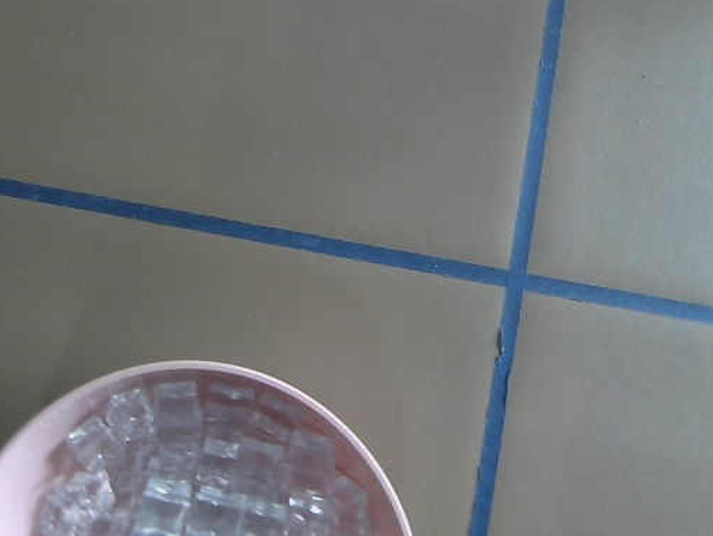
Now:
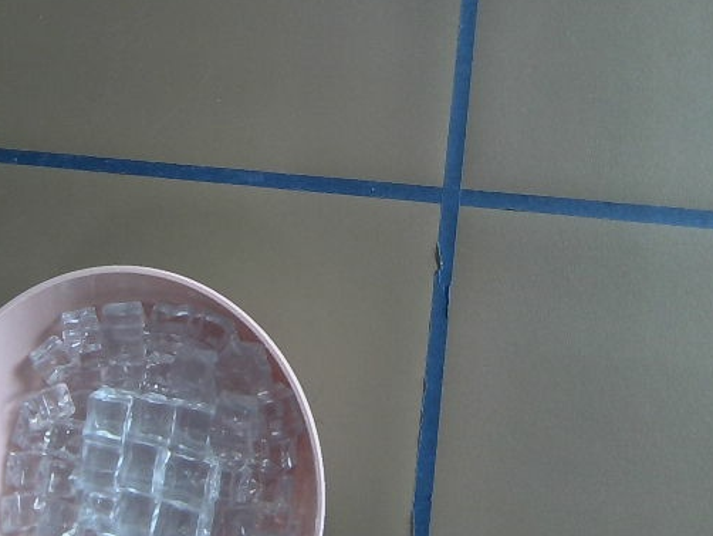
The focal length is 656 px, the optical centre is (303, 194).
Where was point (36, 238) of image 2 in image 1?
[56, 287]
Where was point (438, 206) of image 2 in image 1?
[502, 290]
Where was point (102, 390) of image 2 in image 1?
[152, 482]
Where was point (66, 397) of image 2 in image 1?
[105, 484]
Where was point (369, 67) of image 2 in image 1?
[439, 136]
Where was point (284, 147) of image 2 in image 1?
[344, 212]
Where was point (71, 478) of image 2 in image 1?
out of view
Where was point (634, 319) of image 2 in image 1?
[687, 419]
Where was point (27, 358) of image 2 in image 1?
[64, 442]
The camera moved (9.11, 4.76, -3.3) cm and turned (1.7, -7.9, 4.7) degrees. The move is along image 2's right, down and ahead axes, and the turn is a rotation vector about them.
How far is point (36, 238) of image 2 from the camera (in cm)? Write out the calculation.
Same point in image 1: (56, 287)
Lens distortion: small
With the camera's turn undone = (56, 287) rotated by (-1.7, 7.9, -4.7) degrees = (163, 318)
Shift in x = 163 - 36 = 127 px
Pixels from centre = 163 - 303 = -140 px
Depth = (focal length * move right - pixels from centre * move ahead) / shift = (656 * 9.11 - (-140) * (-3.3)) / 127 = (5976.16 - 462) / 127 = 5514.16 / 127 = 43.4 cm
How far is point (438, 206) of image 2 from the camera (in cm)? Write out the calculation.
Same point in image 1: (502, 290)
Lens distortion: small
With the camera's turn undone = (502, 290) rotated by (-1.7, 7.9, -4.7) degrees = (616, 294)
Shift in x = 616 - 438 = 178 px
Pixels from centre = 616 - 303 = 313 px
Depth = (focal length * move right - pixels from centre * move ahead) / shift = (656 * 9.11 - 313 * (-3.3)) / 178 = (5976.16 - (-1032.9)) / 178 = 7009.06 / 178 = 39.4 cm
